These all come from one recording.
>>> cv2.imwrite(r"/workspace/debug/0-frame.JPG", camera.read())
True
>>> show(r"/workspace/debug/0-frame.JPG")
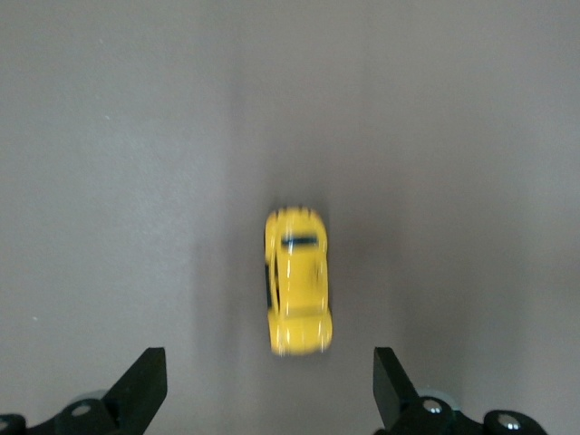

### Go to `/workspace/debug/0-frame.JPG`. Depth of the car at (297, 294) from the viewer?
Its depth is about 22.5 centimetres.

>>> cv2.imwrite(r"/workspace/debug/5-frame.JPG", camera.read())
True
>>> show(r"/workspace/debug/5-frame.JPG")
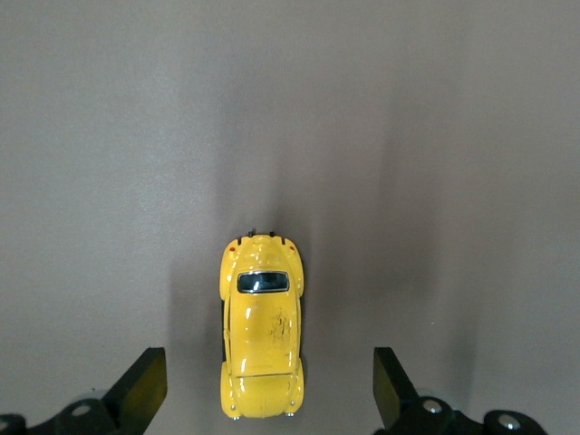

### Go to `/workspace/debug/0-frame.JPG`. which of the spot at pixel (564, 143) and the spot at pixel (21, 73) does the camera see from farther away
The spot at pixel (564, 143) is further away.

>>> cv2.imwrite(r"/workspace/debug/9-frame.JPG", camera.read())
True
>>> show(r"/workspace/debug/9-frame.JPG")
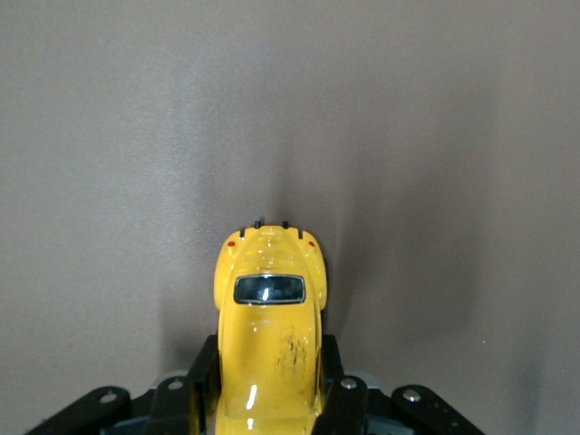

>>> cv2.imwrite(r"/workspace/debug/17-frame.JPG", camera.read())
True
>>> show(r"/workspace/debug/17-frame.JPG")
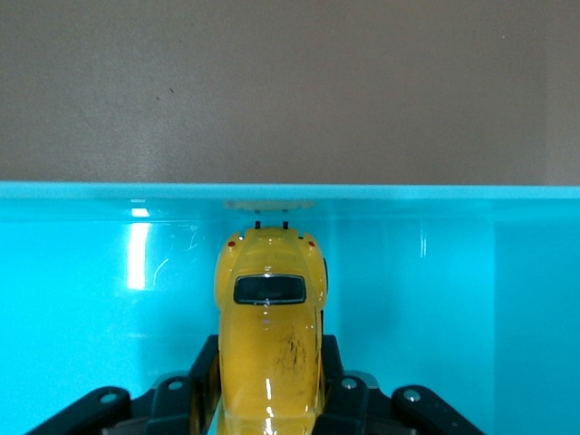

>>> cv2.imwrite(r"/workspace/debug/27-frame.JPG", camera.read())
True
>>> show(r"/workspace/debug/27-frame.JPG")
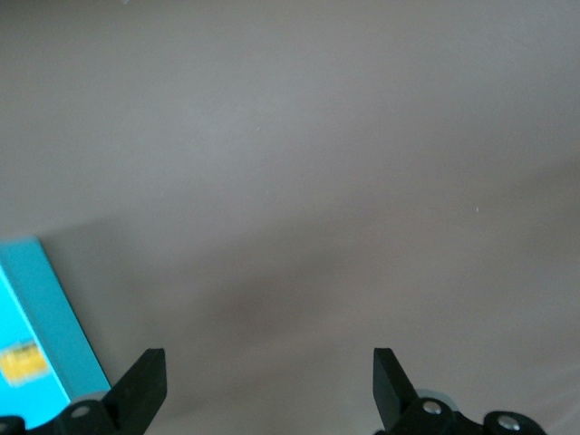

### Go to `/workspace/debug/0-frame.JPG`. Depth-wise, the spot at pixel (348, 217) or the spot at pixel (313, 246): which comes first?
The spot at pixel (313, 246) is closer.

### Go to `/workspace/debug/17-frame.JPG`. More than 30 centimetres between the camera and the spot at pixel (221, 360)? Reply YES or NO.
NO

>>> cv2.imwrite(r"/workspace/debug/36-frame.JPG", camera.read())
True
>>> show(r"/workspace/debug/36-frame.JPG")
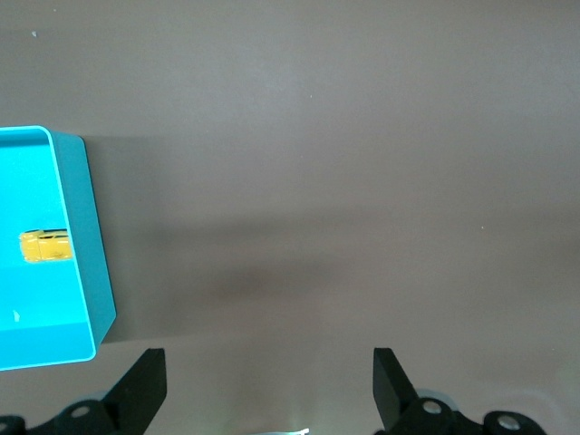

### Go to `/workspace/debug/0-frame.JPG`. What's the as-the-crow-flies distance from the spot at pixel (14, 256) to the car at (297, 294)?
My estimate is 19.5 centimetres.

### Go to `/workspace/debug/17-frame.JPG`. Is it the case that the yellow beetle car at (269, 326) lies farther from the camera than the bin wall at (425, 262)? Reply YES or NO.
NO

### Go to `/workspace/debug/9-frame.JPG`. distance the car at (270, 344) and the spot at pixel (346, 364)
Best guess: 5.4 centimetres.

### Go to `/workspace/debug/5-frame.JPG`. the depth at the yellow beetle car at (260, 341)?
Roughly 16.6 centimetres from the viewpoint.

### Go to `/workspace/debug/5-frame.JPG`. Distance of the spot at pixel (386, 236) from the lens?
It's 21.4 centimetres away.

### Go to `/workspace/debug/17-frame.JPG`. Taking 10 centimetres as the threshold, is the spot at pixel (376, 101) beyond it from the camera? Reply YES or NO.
YES

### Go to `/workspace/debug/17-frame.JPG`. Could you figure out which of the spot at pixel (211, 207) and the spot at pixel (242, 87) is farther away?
It's the spot at pixel (242, 87).

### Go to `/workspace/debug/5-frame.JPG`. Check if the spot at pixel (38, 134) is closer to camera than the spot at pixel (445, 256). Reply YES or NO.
YES

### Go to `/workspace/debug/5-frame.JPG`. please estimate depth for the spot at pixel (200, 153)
I'd estimate 19.5 centimetres.

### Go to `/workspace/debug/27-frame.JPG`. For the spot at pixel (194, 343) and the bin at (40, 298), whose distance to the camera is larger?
That would be the spot at pixel (194, 343).

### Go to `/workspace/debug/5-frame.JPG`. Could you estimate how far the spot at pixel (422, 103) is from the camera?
Looks like 20.9 centimetres.

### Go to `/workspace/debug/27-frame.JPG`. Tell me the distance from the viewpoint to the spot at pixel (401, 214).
The depth is 55.5 centimetres.

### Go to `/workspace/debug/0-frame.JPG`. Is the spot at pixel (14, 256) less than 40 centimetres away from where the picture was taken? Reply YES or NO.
YES

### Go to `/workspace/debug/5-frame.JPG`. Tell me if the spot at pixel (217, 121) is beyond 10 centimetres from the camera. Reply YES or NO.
YES

